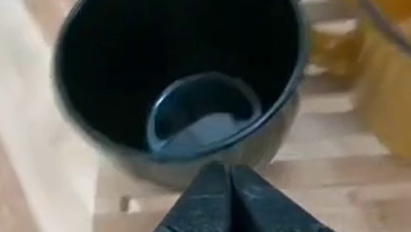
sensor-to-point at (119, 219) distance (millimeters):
272
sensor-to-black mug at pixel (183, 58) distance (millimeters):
280
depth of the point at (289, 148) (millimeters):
280
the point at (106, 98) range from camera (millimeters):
245
